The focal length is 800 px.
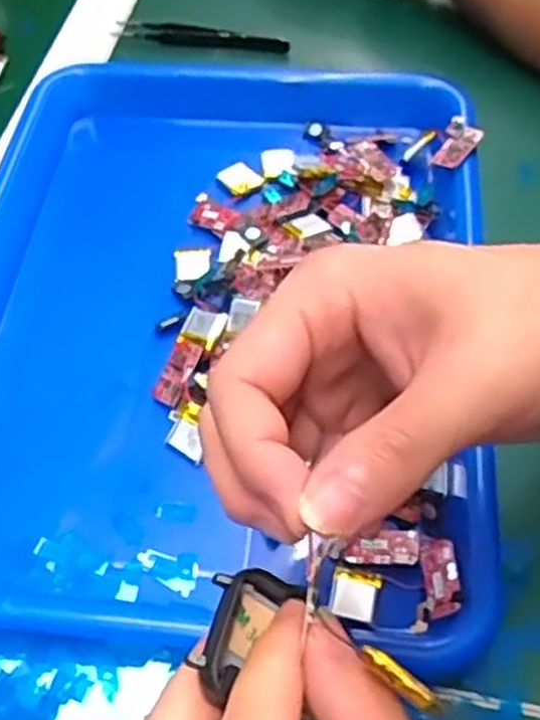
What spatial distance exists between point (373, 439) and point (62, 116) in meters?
0.345

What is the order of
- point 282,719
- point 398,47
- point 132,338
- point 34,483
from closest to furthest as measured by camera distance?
point 282,719 < point 34,483 < point 132,338 < point 398,47

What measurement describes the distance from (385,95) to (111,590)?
31.2cm

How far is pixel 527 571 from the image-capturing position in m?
0.323

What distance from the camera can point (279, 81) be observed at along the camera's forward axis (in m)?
0.467

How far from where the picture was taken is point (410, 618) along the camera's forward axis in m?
0.304

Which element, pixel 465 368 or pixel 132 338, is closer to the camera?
pixel 465 368

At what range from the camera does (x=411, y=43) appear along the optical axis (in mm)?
534

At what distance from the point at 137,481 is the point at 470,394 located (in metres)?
0.187

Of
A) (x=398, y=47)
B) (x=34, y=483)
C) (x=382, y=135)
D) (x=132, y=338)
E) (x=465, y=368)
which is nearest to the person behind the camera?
(x=465, y=368)

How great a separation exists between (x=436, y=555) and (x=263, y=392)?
0.450 ft

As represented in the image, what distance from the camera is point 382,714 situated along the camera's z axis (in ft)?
0.595

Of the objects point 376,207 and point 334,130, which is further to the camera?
point 334,130

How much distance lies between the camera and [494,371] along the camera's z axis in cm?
20.0

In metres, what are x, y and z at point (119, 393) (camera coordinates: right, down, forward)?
(-0.071, 0.016, 0.370)

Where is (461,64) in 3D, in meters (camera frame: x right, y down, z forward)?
(0.118, -0.183, 0.514)

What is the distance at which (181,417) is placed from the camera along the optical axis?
35.1cm

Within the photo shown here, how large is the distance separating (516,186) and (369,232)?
124 mm

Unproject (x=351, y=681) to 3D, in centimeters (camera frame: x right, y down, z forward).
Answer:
(1.9, 7.6, 18.5)

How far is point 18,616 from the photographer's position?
285 millimetres

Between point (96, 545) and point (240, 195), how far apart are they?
20.9 cm

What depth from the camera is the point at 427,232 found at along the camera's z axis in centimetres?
41.7

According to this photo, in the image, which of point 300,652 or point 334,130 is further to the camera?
point 334,130
